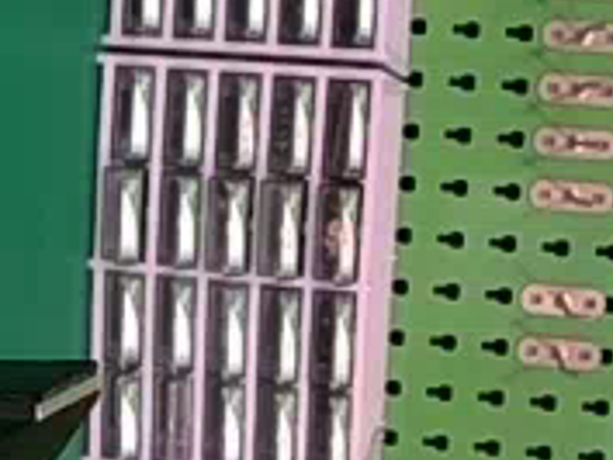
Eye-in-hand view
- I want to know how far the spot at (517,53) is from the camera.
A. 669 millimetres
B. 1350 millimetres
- A.
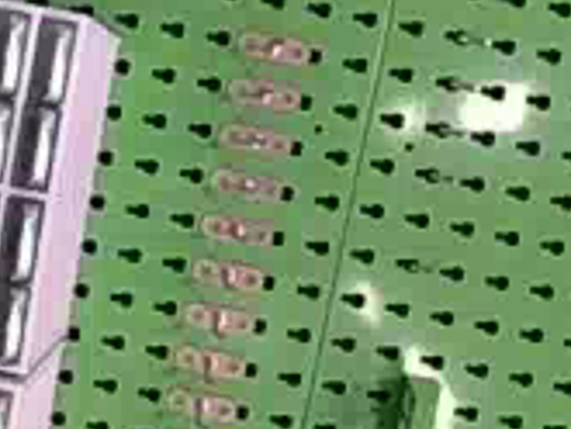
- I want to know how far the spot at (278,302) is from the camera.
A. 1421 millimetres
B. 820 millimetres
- B.
